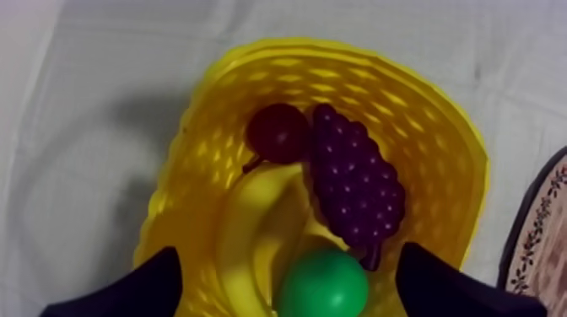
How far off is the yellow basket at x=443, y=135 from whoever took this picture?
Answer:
Maybe 0.21 meters.
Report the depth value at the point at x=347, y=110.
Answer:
0.26 meters, roughly.
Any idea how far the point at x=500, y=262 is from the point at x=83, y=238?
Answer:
I get 0.45 meters.
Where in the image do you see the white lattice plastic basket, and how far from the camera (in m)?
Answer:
I can't tell, because I don't see any white lattice plastic basket.
